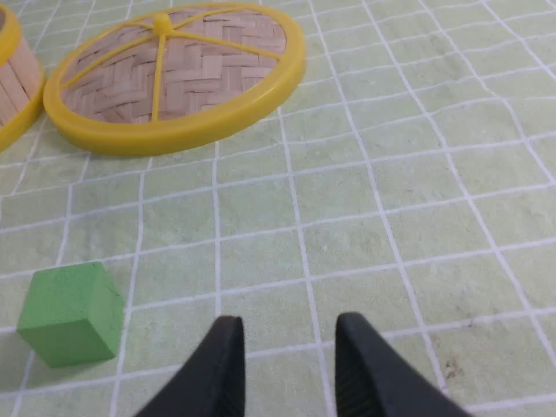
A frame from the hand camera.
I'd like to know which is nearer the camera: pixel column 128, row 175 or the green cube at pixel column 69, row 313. the green cube at pixel column 69, row 313
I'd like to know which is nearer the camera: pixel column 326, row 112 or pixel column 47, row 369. pixel column 47, row 369
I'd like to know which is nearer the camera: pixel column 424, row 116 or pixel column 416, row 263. pixel column 416, row 263
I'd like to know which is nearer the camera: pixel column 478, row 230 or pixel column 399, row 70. pixel column 478, row 230
